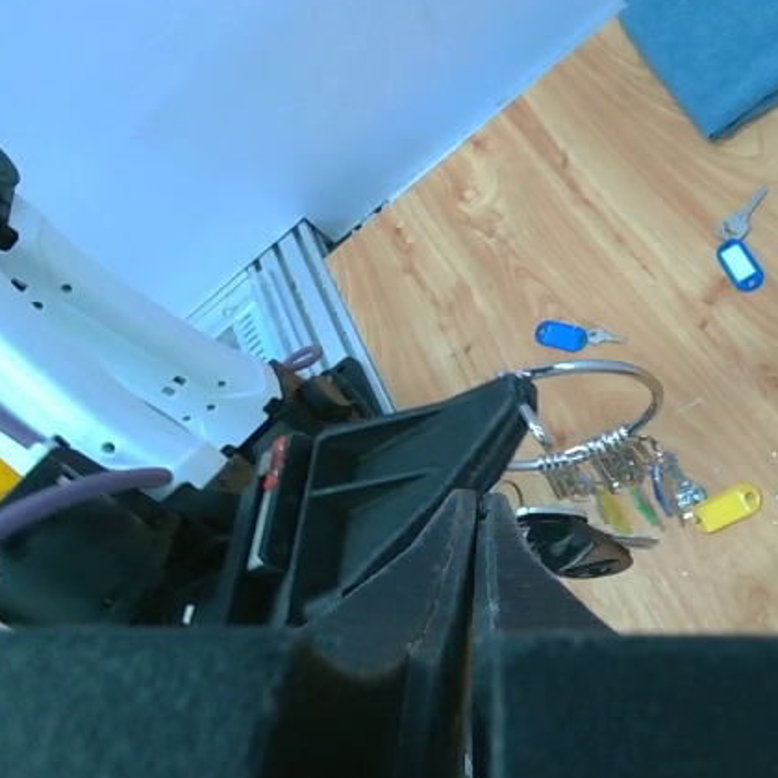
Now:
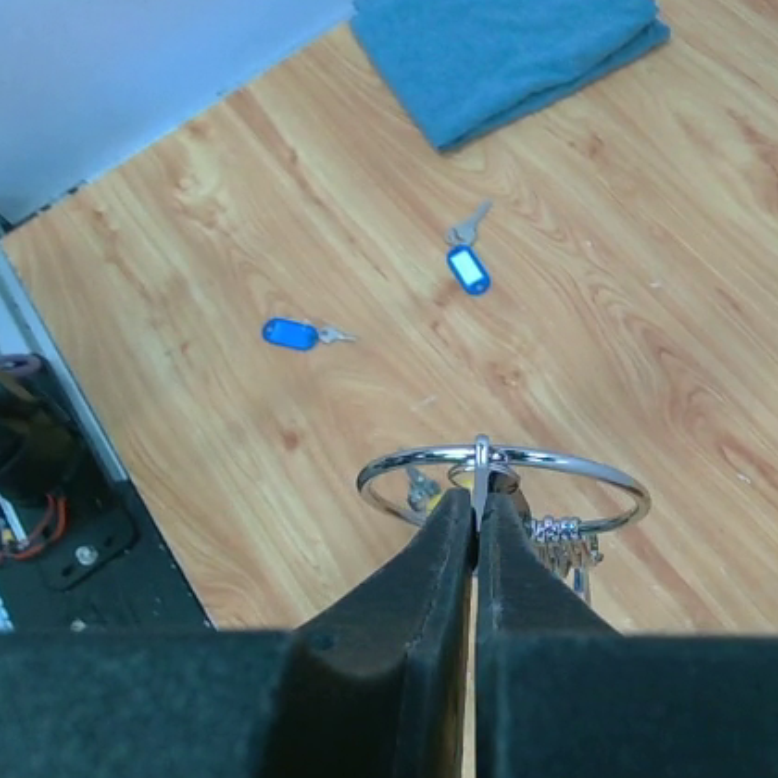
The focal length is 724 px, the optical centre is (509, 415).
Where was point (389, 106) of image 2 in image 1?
[658, 97]
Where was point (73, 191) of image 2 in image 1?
[378, 211]
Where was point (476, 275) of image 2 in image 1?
[749, 270]
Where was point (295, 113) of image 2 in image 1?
[566, 117]
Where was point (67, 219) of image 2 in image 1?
[373, 236]
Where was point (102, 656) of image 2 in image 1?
on the gripper
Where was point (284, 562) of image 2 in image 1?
hidden
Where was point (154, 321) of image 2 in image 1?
[443, 325]
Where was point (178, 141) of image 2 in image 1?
[462, 156]
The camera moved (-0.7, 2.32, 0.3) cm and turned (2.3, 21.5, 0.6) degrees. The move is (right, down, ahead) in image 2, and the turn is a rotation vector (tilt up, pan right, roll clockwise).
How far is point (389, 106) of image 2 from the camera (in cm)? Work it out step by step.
In image 1: (658, 97)
Lens distortion: small
With the camera's turn undone = (658, 97) rotated by (-2.3, -21.5, -0.6) degrees = (380, 133)
Disparity in y = 133 − 106 = 27 px
Pixels from centre = 133 − 415 = -282 px
Depth = (focal length × move down − pixels from centre × move ahead) ÷ disparity = (724 × 2.32 − (-282) × 0.3) ÷ 27 = (1679.68 − (-84.6)) ÷ 27 = 1764.28 ÷ 27 = 65.3 cm
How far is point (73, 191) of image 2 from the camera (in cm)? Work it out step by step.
In image 1: (378, 211)
Lens distortion: small
With the camera's turn undone = (378, 211) rotated by (-2.3, -21.5, -0.6) degrees = (62, 216)
Disparity in y = 216 − 191 = 25 px
Pixels from centre = 216 − 415 = -199 px
Depth = (focal length × move down − pixels from centre × move ahead) ÷ disparity = (724 × 2.32 − (-199) × 0.3) ÷ 25 = (1679.68 − (-59.7)) ÷ 25 = 1739.38 ÷ 25 = 69.6 cm
